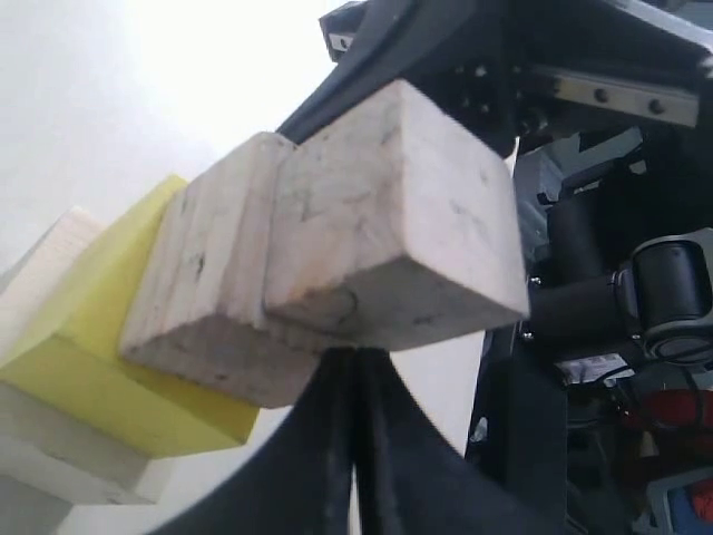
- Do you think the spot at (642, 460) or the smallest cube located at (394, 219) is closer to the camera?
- Closer: the smallest cube located at (394, 219)
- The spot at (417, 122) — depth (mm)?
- About 103 mm.
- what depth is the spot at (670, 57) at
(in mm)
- Around 151 mm.
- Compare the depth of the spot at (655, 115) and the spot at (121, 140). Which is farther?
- The spot at (121, 140), it's more distant.
